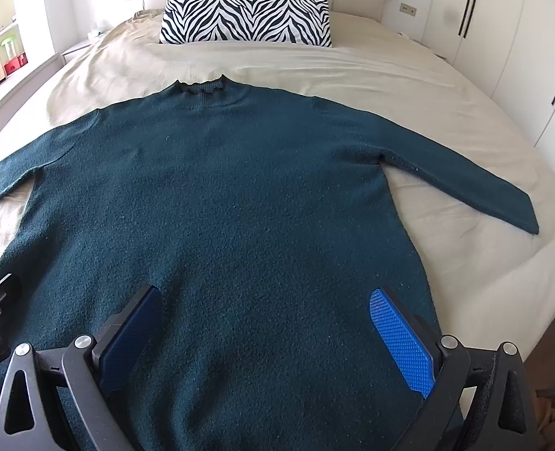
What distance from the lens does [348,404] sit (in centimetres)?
14.9

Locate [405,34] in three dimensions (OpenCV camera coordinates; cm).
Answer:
(118.9, -169.7, 158.6)

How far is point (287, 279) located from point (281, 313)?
29 mm

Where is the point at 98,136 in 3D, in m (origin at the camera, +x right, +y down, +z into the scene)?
(-0.260, -0.127, 0.286)

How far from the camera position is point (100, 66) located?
469 mm

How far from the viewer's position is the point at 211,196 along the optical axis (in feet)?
0.808

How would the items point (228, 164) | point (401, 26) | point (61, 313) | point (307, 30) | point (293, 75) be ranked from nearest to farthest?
1. point (61, 313)
2. point (228, 164)
3. point (293, 75)
4. point (307, 30)
5. point (401, 26)

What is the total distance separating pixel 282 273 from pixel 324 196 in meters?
0.101

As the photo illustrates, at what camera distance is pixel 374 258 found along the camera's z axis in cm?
22.6

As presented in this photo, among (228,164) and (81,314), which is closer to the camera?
(81,314)

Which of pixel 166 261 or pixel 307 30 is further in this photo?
pixel 307 30

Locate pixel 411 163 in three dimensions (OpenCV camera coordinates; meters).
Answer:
(0.183, -0.083, 0.305)

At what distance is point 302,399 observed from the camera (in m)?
0.151

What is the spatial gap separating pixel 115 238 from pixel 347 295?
0.216 m

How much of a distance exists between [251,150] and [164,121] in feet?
0.478

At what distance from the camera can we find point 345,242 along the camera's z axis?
0.233 metres

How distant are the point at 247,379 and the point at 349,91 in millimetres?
491

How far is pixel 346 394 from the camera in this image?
0.506ft

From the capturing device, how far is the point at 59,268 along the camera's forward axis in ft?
0.578

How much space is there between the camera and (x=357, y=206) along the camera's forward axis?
26.1 cm

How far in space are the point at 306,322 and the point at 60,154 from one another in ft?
1.272

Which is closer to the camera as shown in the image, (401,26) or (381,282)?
(381,282)

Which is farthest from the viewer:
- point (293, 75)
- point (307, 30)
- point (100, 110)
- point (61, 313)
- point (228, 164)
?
point (307, 30)
